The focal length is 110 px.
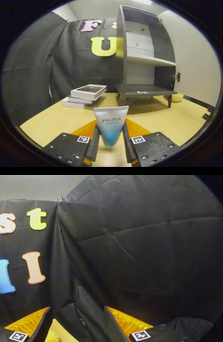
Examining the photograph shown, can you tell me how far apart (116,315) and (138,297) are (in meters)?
0.502

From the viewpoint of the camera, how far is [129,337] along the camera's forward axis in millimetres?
70

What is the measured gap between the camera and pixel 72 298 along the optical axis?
36.54 inches

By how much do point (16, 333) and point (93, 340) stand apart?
1.237m

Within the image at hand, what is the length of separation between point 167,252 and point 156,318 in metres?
0.433

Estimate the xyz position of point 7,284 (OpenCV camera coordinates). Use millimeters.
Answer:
(-756, 223, 489)

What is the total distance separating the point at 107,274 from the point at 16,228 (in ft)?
2.874

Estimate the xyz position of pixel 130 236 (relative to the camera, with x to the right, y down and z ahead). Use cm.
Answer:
(9.9, -12.1, 52.9)

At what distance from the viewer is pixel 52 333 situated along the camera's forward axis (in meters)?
0.438

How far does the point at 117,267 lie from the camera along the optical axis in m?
0.615

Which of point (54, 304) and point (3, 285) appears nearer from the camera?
point (3, 285)

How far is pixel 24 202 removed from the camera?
67.4 centimetres

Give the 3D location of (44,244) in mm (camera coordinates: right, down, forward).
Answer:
(-609, -159, 847)

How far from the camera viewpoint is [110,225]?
0.585 metres

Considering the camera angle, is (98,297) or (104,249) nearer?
(104,249)

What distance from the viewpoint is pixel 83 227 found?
2.379ft

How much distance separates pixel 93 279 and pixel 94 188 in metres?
0.771

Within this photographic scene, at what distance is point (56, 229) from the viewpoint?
3.133ft

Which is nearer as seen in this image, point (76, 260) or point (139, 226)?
point (139, 226)

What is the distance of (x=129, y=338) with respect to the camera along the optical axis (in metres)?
0.069

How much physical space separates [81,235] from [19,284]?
26.95 inches
